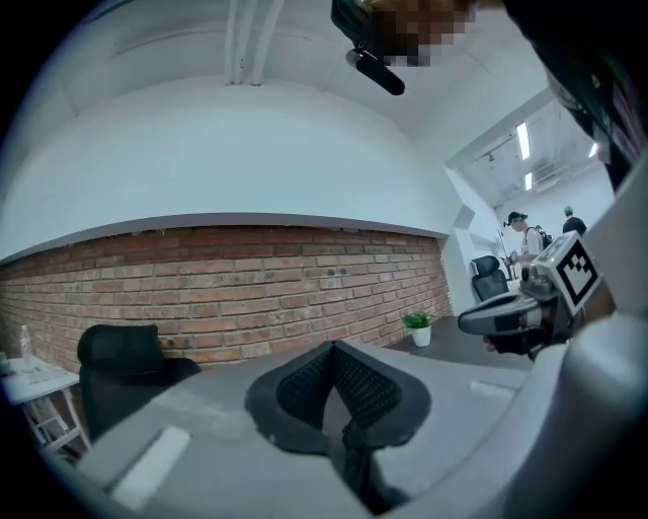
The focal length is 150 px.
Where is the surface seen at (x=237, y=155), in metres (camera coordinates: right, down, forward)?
(-0.403, -0.479, 0.549)

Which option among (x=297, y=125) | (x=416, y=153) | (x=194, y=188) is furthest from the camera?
(x=416, y=153)

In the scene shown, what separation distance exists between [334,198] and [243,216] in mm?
407

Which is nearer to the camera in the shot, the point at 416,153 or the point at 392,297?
the point at 392,297

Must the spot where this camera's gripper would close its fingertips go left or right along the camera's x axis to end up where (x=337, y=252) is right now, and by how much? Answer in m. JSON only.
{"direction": "right", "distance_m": 0.047}

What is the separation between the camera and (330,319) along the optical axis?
0.664m

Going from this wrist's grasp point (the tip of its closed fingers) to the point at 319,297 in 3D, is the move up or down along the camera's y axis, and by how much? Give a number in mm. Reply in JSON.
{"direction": "down", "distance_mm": 108}

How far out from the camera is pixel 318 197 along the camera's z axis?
0.650 metres

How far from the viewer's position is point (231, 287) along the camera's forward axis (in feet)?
1.784

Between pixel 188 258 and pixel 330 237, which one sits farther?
pixel 330 237

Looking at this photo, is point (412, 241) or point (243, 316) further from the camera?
point (412, 241)

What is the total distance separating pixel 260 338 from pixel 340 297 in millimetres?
392

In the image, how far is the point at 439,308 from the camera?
994 mm

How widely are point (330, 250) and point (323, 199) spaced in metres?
0.251

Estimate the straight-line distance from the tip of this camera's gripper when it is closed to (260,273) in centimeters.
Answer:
56.9

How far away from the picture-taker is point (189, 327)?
43.8cm

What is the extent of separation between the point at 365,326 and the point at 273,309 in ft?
1.465

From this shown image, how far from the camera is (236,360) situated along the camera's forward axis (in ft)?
1.558

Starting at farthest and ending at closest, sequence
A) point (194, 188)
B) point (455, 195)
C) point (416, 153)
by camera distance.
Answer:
point (416, 153) → point (455, 195) → point (194, 188)

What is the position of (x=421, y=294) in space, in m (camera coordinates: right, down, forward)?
(0.653, 0.226, 0.941)

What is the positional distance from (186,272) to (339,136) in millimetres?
1175

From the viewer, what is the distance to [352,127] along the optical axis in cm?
99.4

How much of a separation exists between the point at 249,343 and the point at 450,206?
5.450 feet

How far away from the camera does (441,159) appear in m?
1.130

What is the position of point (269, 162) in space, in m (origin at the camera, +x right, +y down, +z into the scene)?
(-0.260, -0.452, 0.602)

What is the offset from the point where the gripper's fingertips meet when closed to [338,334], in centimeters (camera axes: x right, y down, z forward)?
(4.6, 27.8, 54.9)

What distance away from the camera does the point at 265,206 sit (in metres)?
0.543
